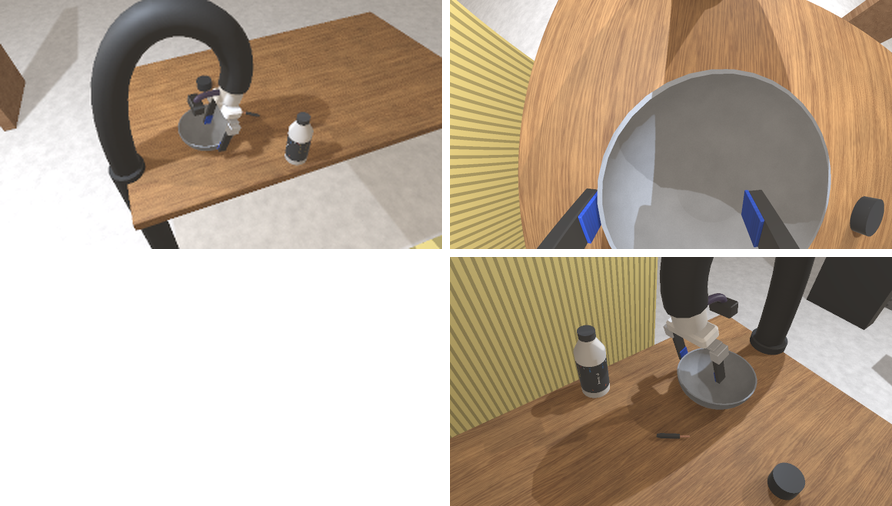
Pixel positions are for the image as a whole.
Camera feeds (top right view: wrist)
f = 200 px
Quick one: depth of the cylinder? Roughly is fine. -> Around 0.15 metres.
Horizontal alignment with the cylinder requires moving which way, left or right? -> Right.
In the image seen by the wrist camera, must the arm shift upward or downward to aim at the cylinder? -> Down.
